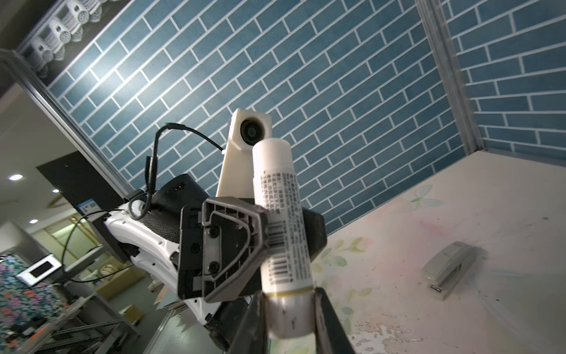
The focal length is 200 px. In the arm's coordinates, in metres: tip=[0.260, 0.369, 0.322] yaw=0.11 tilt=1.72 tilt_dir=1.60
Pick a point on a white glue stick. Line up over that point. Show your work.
White glue stick: at (277, 211)
Where the gripper would land: (285, 299)
Gap right in the picture ≈ 0.015 m, ignoring height (the point only appears left of the landing spot because of the viewpoint)
Gap up in the picture ≈ 0.015 m
Picture right, in the arm's axes = (cos(yaw), sin(yaw)) = (cos(0.11), sin(0.11)) = (0.994, 0.110)
Picture up, in the arm's axes = (-sin(yaw), cos(yaw)) = (-0.110, 0.994)
Move = gap right × picture right + gap up × picture up = 0.015 × (0.994, 0.110) + 0.015 × (-0.110, 0.994) = (0.013, 0.017) m
Target = tip + move = (0.260, 0.369) + (0.013, 0.017) = (0.273, 0.386) m
Length of the move = √(0.013² + 0.017²) = 0.021 m
Lined up before moving (within 0.02 m)? 0.021 ≥ 0.02, so no
